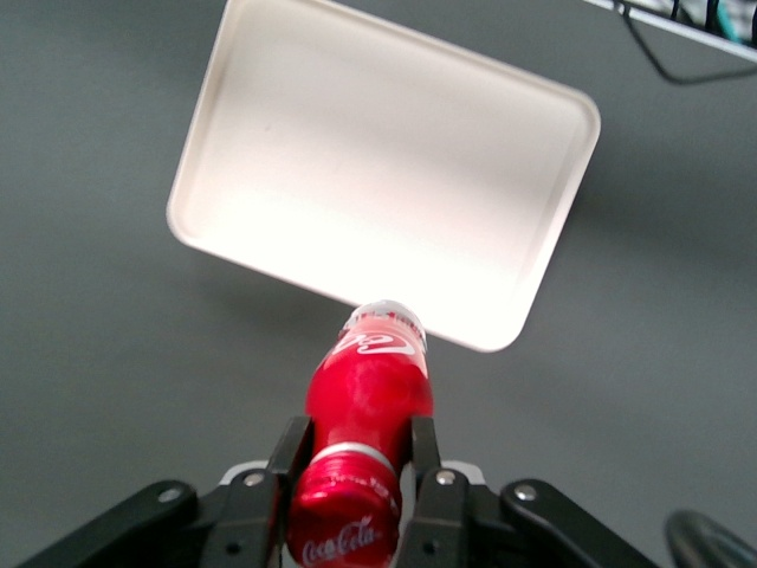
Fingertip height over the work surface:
0.323m
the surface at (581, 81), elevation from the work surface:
0.000m
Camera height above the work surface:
0.470m
